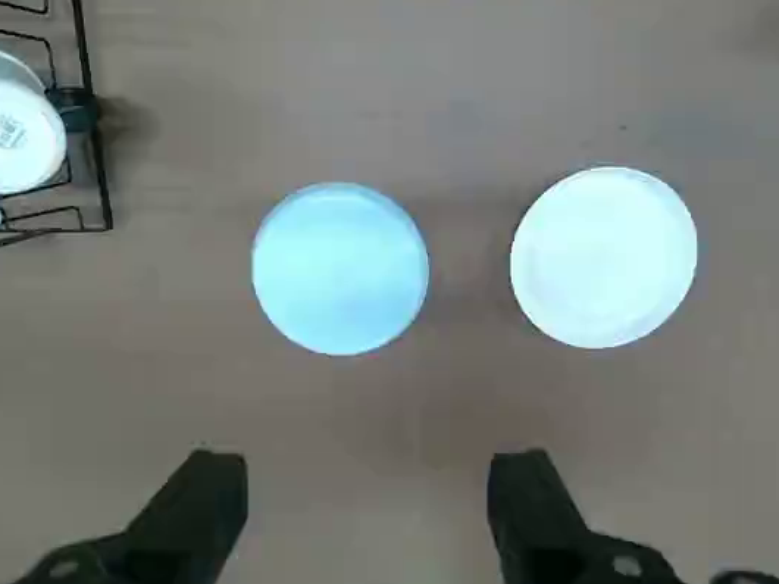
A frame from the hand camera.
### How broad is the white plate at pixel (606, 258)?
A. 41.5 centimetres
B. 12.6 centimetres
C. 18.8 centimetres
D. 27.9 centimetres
C.

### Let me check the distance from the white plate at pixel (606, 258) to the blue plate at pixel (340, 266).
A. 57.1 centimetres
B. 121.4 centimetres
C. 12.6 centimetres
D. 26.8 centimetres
D.

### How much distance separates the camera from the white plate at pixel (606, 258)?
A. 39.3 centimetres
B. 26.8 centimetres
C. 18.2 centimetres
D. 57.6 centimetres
D.

